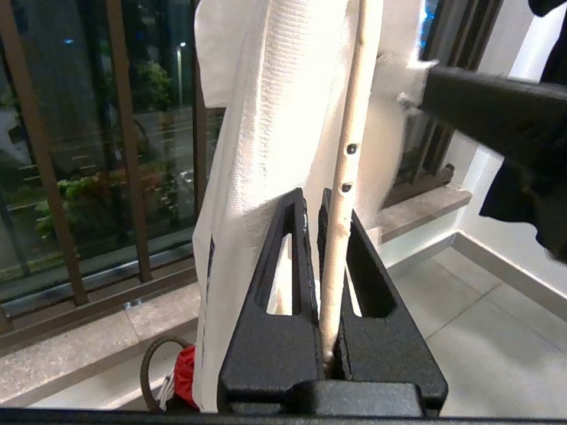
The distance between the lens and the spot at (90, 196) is 70.7 cm.
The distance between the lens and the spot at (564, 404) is 103.8 cm.
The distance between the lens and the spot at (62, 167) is 65.7 cm.
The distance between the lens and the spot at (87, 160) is 67.5 cm.
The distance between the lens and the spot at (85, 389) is 75.0 cm.
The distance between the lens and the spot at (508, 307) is 132.4 cm.
